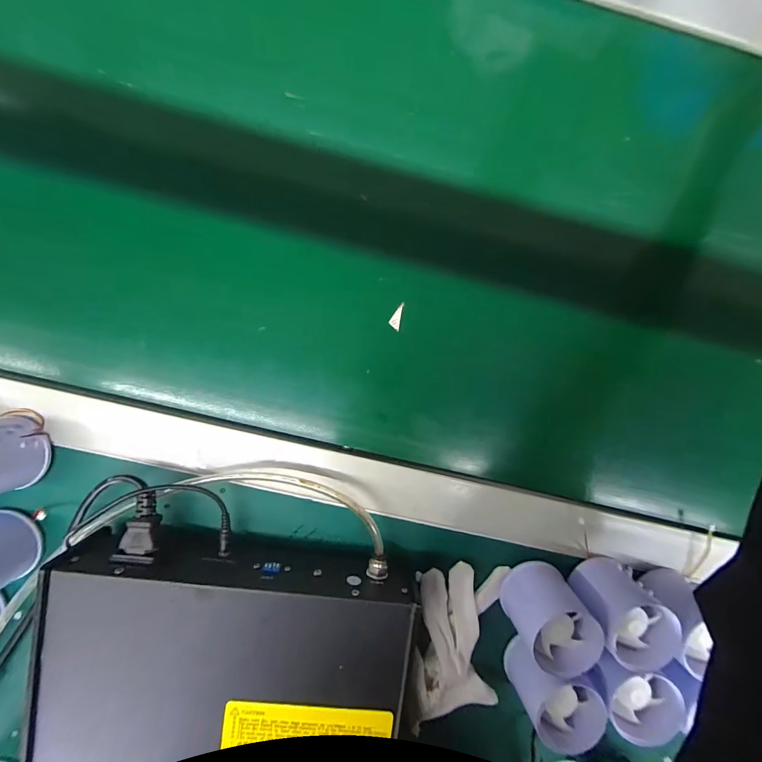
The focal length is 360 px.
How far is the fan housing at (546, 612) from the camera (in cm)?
26.9
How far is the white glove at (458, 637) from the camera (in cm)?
28.0
